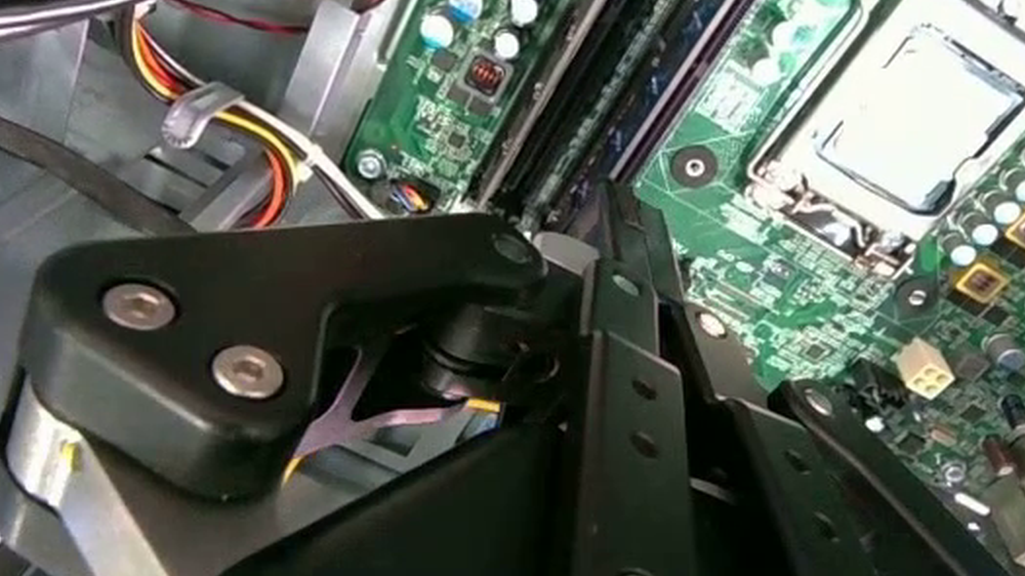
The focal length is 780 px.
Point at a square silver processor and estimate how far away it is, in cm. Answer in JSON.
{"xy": [928, 86], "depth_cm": 18.1}
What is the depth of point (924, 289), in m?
0.216
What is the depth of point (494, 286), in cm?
10.9
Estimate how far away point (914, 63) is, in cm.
17.8
